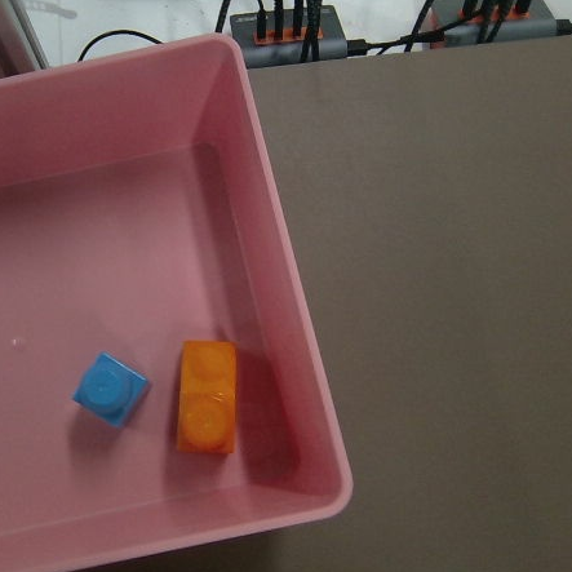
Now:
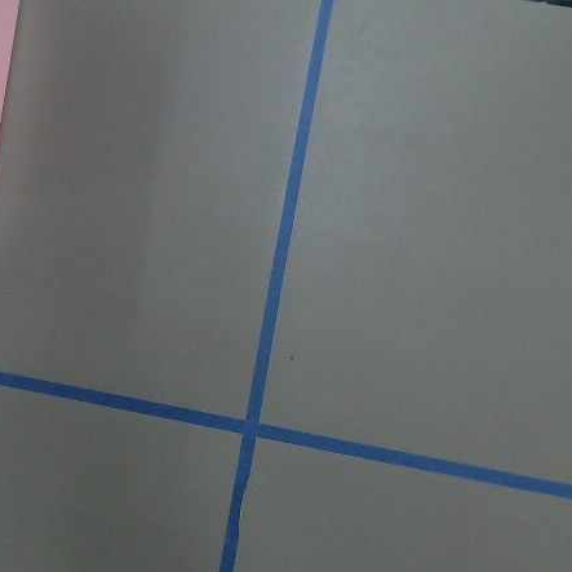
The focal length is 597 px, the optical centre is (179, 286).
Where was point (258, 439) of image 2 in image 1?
out of view
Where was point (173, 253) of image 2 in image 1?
[563, 468]
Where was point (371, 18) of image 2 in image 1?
out of view
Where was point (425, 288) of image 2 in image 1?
out of view
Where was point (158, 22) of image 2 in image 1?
[410, 163]
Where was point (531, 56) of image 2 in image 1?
out of view
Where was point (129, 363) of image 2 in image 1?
out of view
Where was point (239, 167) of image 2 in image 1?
out of view
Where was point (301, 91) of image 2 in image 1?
out of view
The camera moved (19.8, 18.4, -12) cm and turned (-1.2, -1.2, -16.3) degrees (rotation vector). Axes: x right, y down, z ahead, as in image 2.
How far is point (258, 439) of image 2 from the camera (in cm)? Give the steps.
Match in image 1: out of view, so can't triangulate
Depth ≈ 43.4 cm
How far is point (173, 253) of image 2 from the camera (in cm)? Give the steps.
Match in image 1: (563, 468)
Lens distortion: small
Without the rotation = (563, 468) rotated by (1.2, 1.2, 16.3) degrees = (512, 559)
Parallax in x = 512 - 173 = 339 px
Pixels from centre = 512 - 179 = 333 px
Depth = (focal length * move right - pixels from centre * move ahead) / parallax = (597 * 19.8 - 333 * (-12)) / 339 = (11820.6 - (-3996)) / 339 = 15816.6 / 339 = 46.7 cm
